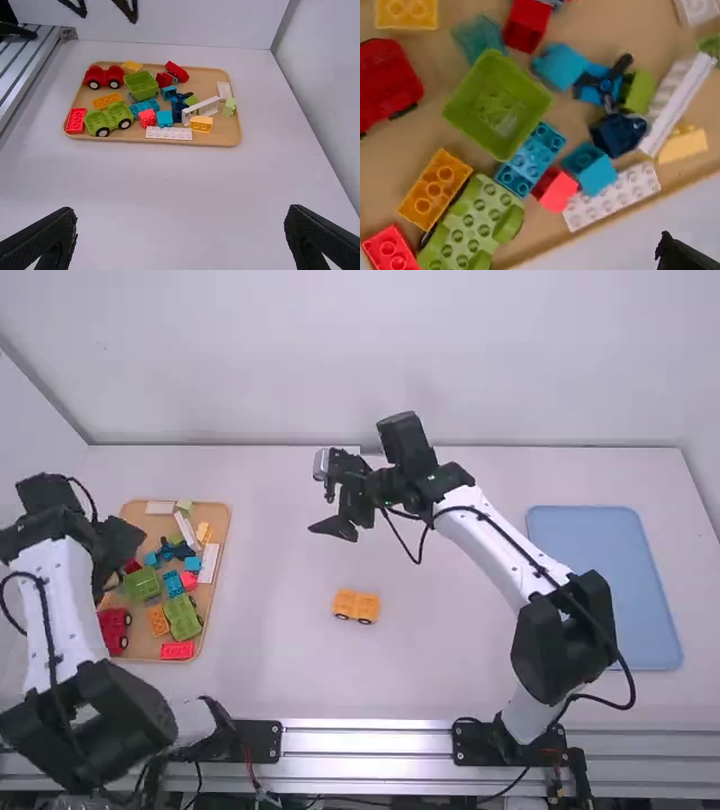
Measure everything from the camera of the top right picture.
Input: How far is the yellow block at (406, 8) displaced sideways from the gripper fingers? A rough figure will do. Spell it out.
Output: Seven centimetres to the left.
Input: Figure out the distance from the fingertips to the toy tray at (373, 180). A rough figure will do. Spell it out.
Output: Twenty-two centimetres.
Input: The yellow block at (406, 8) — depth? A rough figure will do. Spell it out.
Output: Twenty-six centimetres.
